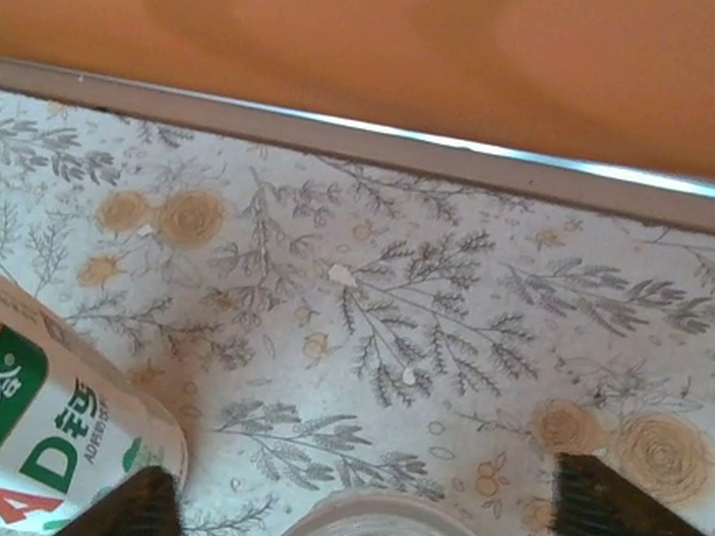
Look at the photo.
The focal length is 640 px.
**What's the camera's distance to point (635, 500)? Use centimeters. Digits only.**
7.5

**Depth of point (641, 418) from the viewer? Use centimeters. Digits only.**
27.8

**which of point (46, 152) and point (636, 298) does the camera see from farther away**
point (46, 152)

